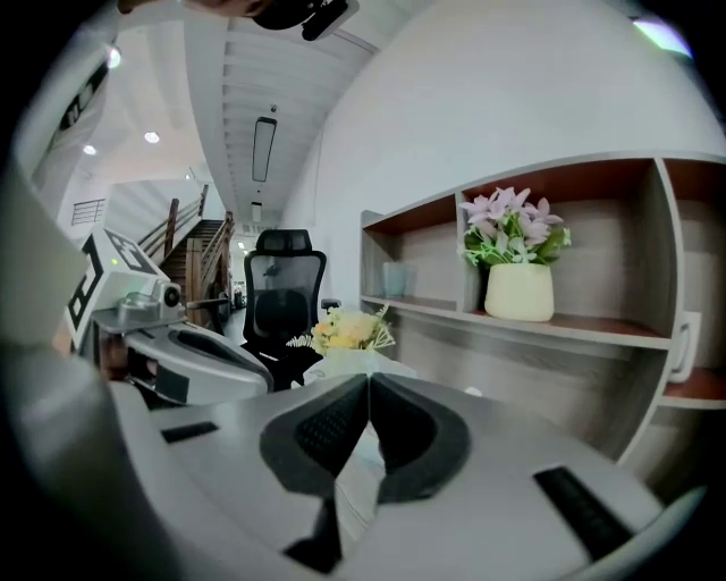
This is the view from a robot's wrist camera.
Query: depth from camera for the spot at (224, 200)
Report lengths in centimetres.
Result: about 264.9 cm
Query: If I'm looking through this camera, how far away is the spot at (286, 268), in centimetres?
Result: about 103.5 cm
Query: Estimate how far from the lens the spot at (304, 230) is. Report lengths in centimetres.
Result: about 105.8 cm
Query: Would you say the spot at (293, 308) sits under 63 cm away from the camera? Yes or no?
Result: no
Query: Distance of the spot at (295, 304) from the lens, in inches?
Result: about 39.2 in
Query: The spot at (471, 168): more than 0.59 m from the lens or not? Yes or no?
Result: no
